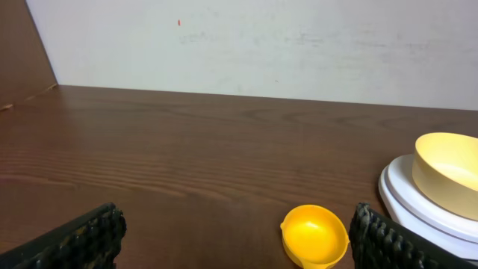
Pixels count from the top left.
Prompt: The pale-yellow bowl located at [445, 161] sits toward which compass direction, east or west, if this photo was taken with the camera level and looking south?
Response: west

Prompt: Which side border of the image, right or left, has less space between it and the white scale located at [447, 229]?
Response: right

